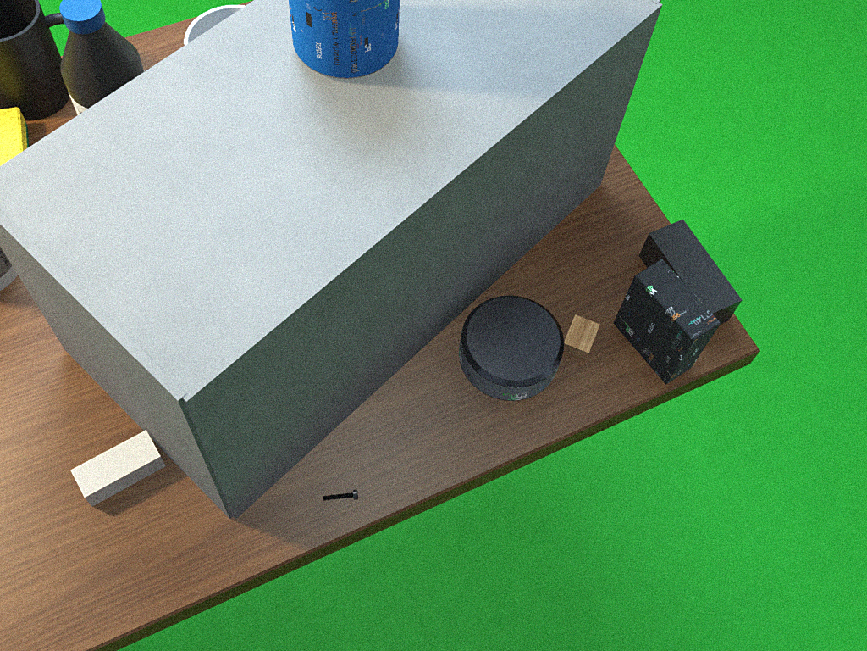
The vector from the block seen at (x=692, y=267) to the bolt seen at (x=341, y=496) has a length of 35.5 centimeters.
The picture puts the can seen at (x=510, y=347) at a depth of 78.0 centimeters.
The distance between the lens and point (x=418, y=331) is 77.6 centimeters.
